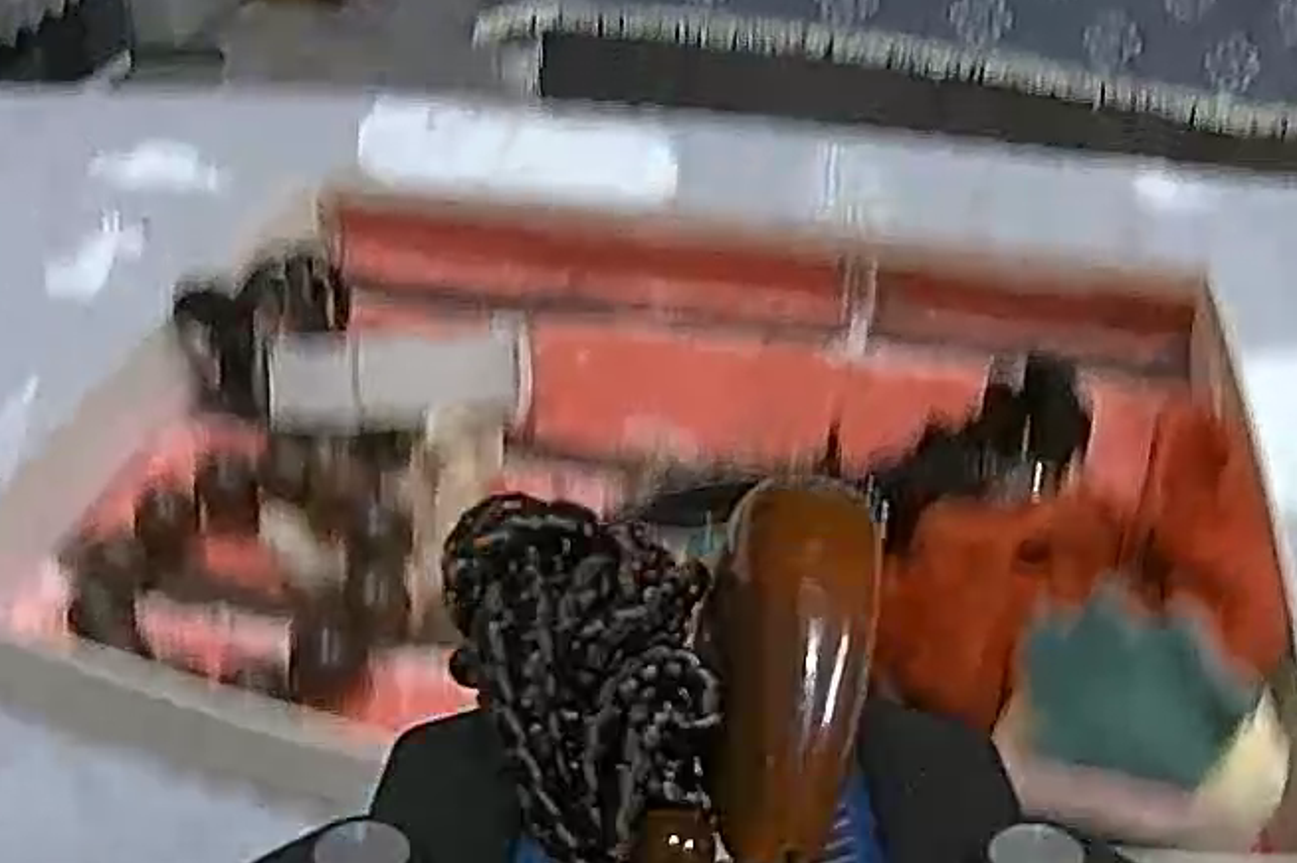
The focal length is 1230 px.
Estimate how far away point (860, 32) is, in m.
1.536
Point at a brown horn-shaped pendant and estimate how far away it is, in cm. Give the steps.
Position in the image: (795, 598)
Edge pixels: (721, 681), (863, 700)
Span in pixels = sqrt((863 - 721)^2 + (700 - 681)^2) = 143 px
Real span: about 1.1 cm
Distance from the camera = focal length * real span / span in pixels = 1230 * 1.1 / 143 = 9.5 cm
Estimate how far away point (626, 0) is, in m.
1.549
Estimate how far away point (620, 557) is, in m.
0.107
